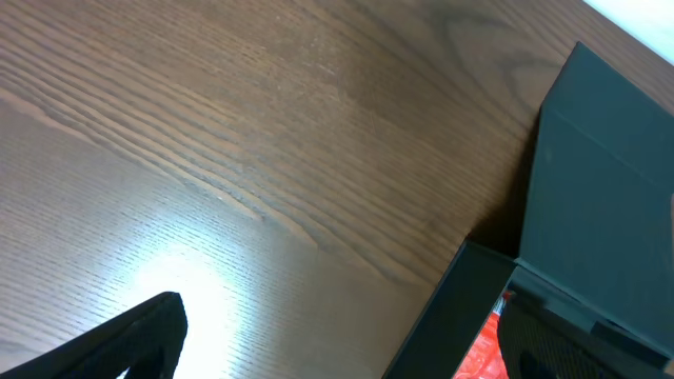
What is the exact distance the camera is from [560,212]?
0.32 meters

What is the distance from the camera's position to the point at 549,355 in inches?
2.87

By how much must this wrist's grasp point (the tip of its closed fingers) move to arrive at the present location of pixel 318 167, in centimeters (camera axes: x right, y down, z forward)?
(-1.9, -5.5, 23.4)

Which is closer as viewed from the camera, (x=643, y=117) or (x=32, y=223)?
(x=32, y=223)

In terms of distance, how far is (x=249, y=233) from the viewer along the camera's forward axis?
1.067ft

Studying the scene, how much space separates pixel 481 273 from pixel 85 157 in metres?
0.38

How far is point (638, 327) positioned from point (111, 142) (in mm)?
501

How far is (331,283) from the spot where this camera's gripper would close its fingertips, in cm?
25.5

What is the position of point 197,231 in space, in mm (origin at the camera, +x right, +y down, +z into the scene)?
(-132, 38, 318)

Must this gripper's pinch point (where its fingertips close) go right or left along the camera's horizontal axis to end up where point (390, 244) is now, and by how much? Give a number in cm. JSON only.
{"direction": "right", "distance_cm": 5.2}

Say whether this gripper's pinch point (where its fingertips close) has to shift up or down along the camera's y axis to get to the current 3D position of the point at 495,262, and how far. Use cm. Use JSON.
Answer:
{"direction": "down", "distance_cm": 3.3}

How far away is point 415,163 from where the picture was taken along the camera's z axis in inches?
13.56

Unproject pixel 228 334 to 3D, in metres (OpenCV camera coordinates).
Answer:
(-0.109, 0.140, 0.332)

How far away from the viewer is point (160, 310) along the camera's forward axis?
0.275 ft

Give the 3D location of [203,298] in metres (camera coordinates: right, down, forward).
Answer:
(-0.130, 0.103, 0.325)

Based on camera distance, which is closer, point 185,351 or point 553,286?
point 553,286

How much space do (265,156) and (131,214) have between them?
132mm

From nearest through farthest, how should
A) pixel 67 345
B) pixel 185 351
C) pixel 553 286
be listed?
pixel 67 345 → pixel 553 286 → pixel 185 351

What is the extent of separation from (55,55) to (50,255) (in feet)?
0.57

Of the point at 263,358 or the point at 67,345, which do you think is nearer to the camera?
the point at 67,345

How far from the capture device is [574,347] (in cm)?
6.6

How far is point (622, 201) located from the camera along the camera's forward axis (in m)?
0.36

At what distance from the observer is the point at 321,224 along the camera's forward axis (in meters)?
0.34

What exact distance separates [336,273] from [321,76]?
0.19 metres

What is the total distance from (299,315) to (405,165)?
183 mm

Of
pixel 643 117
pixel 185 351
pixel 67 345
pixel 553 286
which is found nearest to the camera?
pixel 67 345

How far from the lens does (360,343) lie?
35.4 centimetres
